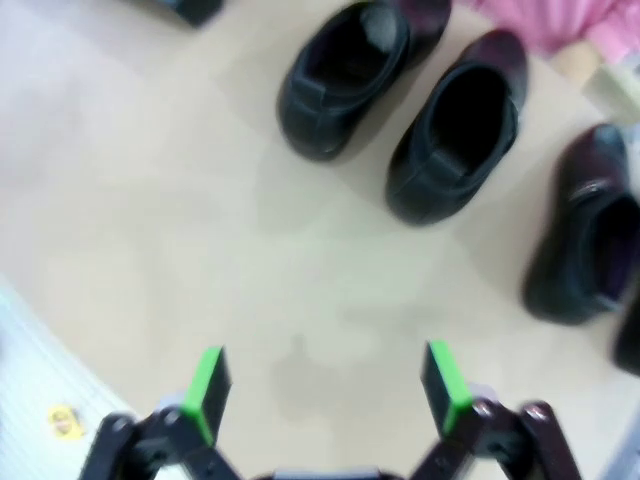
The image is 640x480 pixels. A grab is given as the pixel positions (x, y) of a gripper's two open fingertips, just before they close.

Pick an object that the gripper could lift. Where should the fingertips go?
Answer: [[435, 71], [521, 138]]

